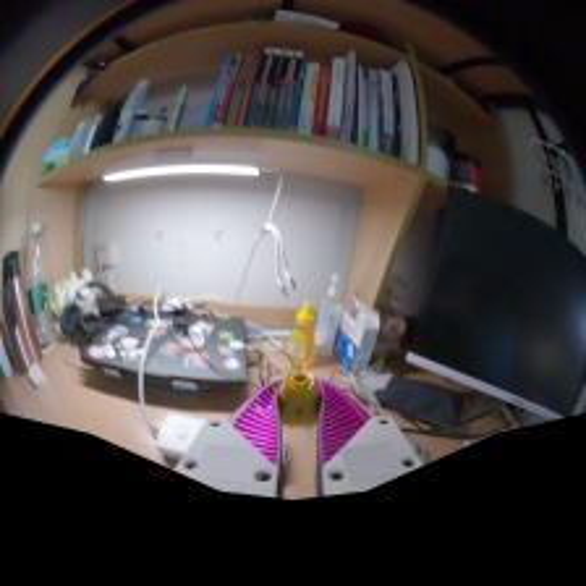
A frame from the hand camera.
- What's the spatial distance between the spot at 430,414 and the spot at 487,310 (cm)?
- 22.4 centimeters
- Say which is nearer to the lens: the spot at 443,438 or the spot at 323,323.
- the spot at 443,438
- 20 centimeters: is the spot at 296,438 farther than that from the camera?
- yes
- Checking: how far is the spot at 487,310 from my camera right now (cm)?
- 29.3 centimeters
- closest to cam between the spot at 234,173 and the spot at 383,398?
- the spot at 383,398
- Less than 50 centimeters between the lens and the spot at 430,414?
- yes
